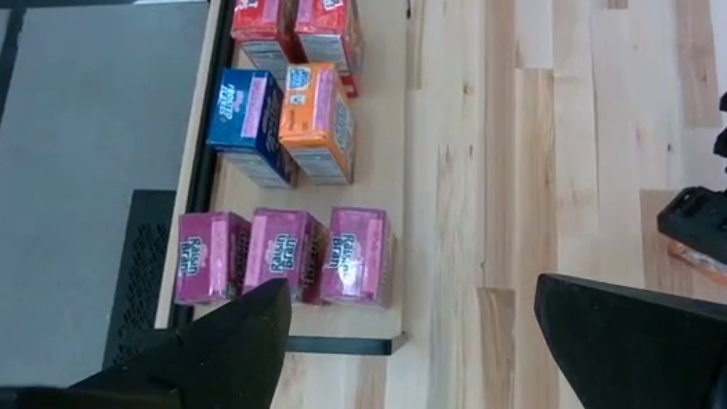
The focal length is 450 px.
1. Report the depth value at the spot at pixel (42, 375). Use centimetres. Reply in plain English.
136.2 centimeters.
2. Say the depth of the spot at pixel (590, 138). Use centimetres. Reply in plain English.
About 50.5 centimeters from the camera.
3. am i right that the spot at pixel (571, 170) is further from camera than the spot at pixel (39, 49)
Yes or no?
No
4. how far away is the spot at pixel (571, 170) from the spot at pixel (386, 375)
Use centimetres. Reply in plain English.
Best guess: 30.5 centimeters.
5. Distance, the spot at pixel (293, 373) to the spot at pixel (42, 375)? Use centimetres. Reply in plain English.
131.4 centimeters or so.
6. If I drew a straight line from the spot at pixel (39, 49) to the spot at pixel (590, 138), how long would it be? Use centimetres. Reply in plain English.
196.6 centimeters or so.
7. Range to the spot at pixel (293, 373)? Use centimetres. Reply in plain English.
Close to 48.3 centimeters.
